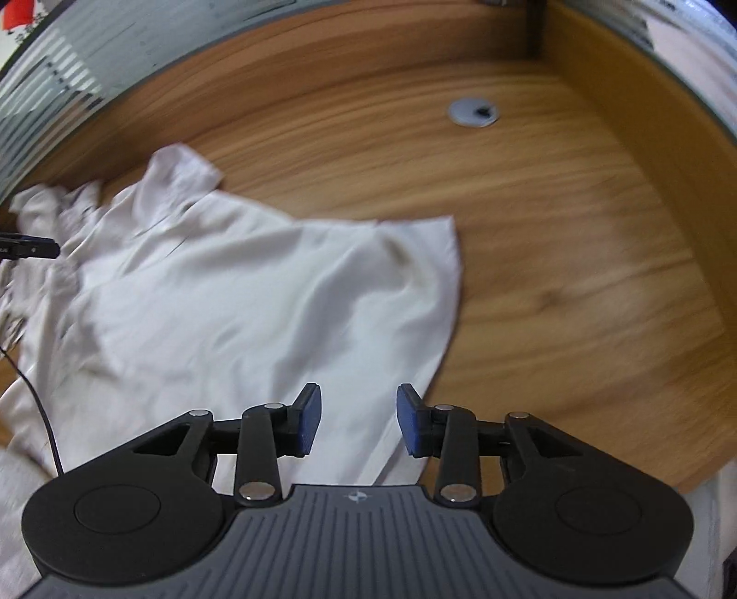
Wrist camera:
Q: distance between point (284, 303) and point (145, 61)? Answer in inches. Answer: 17.3
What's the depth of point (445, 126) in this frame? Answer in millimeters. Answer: 344
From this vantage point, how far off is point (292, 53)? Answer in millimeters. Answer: 376
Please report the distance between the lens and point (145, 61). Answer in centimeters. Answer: 32.7
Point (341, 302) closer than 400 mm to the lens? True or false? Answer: True.
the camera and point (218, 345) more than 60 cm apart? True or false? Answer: False.
